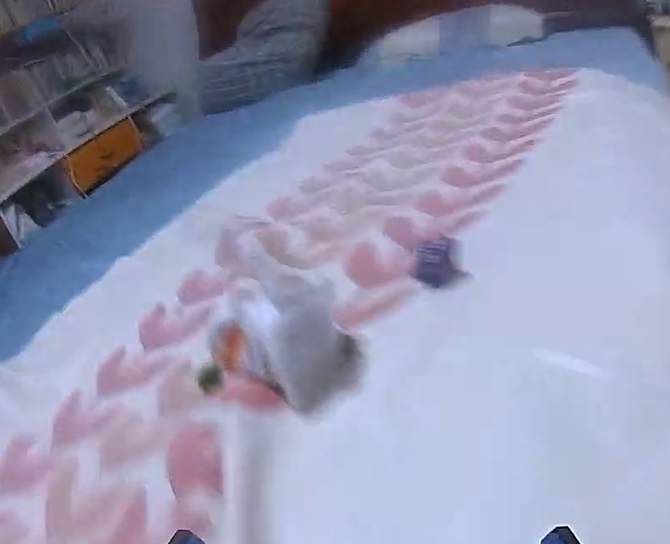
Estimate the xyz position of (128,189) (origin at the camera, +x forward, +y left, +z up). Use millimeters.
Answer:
(1397, 583, 258)

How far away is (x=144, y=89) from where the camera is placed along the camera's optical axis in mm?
2693

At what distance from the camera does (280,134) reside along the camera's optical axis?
118.3 centimetres

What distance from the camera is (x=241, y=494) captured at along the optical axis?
23.6cm

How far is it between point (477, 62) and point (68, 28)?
220.9 centimetres

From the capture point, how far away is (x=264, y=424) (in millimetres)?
284

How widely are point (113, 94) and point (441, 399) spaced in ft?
9.139

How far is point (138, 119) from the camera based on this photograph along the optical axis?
96.55 inches

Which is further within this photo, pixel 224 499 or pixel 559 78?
pixel 559 78

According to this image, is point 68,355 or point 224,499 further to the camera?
point 68,355

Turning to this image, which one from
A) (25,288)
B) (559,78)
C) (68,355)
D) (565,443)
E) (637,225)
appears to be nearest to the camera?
(565,443)

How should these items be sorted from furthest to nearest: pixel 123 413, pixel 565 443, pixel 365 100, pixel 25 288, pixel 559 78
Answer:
1. pixel 365 100
2. pixel 25 288
3. pixel 559 78
4. pixel 123 413
5. pixel 565 443

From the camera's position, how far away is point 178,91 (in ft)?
8.587

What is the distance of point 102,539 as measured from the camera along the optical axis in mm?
265

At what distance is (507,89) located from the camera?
2.792 feet

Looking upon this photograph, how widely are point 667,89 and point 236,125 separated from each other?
3.855ft

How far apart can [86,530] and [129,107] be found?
8.622 feet

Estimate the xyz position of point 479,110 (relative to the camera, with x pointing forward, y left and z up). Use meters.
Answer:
(0.814, -0.229, 0.277)

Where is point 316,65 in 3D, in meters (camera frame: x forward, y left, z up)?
(1.897, 0.080, 0.803)

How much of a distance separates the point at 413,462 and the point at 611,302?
163 mm

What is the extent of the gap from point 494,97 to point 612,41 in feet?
2.259

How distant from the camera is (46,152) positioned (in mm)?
2155

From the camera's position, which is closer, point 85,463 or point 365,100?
point 85,463
